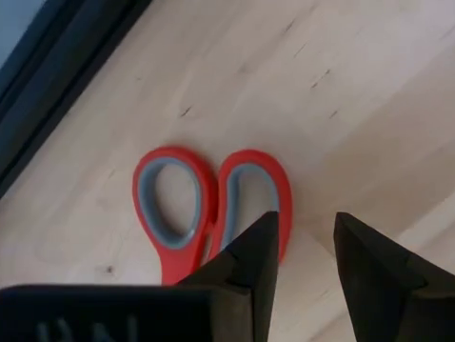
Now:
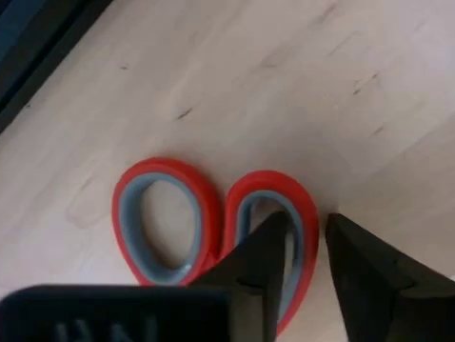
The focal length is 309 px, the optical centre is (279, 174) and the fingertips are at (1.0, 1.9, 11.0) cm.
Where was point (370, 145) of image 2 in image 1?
[330, 125]
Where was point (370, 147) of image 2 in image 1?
[330, 127]
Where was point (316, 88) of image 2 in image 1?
[284, 84]
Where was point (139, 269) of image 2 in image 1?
[156, 237]
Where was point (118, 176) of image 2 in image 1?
[136, 163]
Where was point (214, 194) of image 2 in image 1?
[211, 171]
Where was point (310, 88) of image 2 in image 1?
[280, 84]
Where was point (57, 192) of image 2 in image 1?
[91, 181]
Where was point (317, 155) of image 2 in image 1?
[288, 136]
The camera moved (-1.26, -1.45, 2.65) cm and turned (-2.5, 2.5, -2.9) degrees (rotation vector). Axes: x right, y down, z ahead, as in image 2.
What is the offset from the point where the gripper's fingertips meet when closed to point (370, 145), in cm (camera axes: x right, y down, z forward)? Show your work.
In image 1: (330, 125)
Lens distortion: small
Without the rotation = (330, 125) rotated by (2.5, -2.5, 2.9) degrees = (319, 114)
Disparity in x = 319 − 370 = -51 px
Pixels from centre = 319 − 279 = 40 px
Depth = (focal length × move right − pixels from centre × move ahead) / disparity = (309 × (-1.26) − 40 × 2.65) / (-51) = (-389.34 − 106) / (-51) = -495.34 / (-51) = 9.7 cm
Right of the camera = (x − centre x) × depth / focal length = (370 − 279) × 9.7 / 309 = 2.9 cm
Down from the camera = (y − centre y) × depth / focal length = (145 − 174) × 9.7 / 309 = -0.9 cm
From the fingertips = (right, down, depth) − fingertips = (2.9, -0.9, 9.7) − (1.0, 1.9, 11.0) = (1.9, -2.8, -1.3) cm
Between the fingers? no
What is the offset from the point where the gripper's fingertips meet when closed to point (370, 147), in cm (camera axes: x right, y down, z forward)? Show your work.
In image 1: (330, 127)
Lens distortion: small
Without the rotation = (330, 127) rotated by (2.5, -2.5, 2.9) degrees = (319, 116)
Disparity in x = 319 − 370 = -51 px
Pixels from centre = 319 − 279 = 40 px
Depth = (focal length × move right − pixels from centre × move ahead) / disparity = (309 × (-1.26) − 40 × 2.65) / (-51) = (-389.34 − 106) / (-51) = -495.34 / (-51) = 9.7 cm
Right of the camera = (x − centre x) × depth / focal length = (370 − 279) × 9.7 / 309 = 2.9 cm
Down from the camera = (y − centre y) × depth / focal length = (147 − 174) × 9.7 / 309 = -0.8 cm
From the fingertips = (right, down, depth) − fingertips = (2.9, -0.8, 9.7) − (1.0, 1.9, 11.0) = (1.9, -2.7, -1.3) cm
Between the fingers? no
